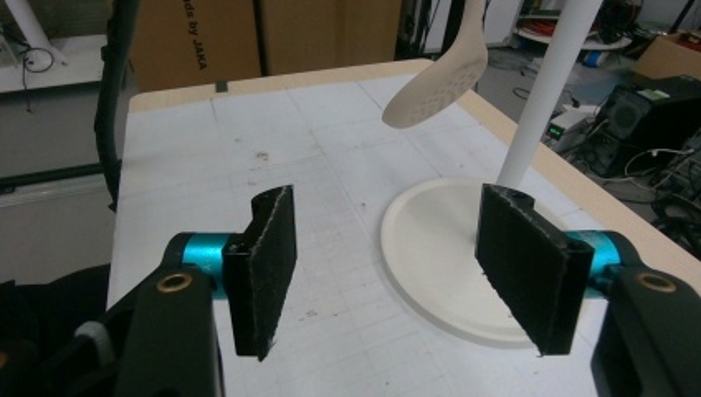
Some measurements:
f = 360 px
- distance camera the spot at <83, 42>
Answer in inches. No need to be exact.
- 95 inches.
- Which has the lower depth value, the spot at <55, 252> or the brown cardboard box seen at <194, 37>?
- The spot at <55, 252>.
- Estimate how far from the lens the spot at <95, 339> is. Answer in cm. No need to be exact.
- 6 centimeters.
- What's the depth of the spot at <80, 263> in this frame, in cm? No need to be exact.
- 114 centimeters.
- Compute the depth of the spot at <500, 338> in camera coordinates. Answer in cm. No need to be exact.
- 29 centimeters.
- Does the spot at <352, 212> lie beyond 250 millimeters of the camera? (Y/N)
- Y.
